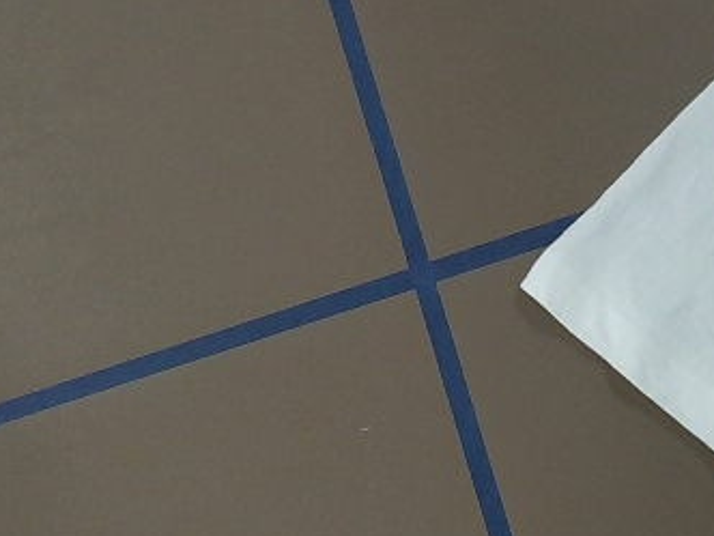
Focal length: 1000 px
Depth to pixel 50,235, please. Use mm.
503 mm

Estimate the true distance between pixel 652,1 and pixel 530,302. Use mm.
146 mm

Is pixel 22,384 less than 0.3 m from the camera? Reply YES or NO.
NO

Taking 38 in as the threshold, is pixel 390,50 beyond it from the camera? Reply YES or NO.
NO

